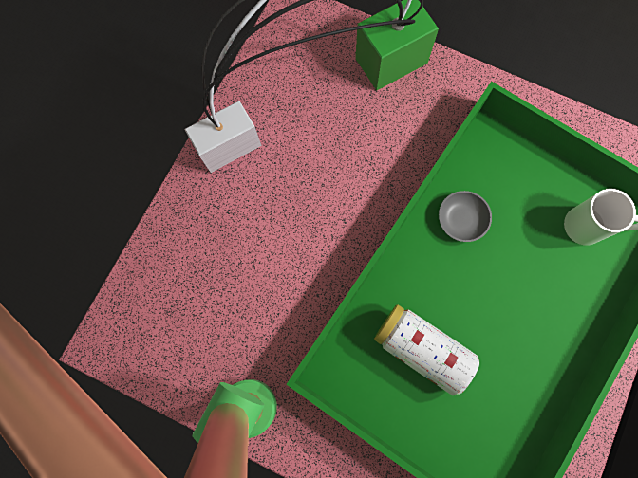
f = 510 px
the spot at pixel (x=393, y=7) distance from lens: 863mm
true distance the jar seen at (x=427, y=350) to the mug seen at (x=607, y=213): 395mm
the spot at pixel (x=502, y=255) depth value: 868mm
the jar seen at (x=427, y=350) depth from viewpoint: 767mm
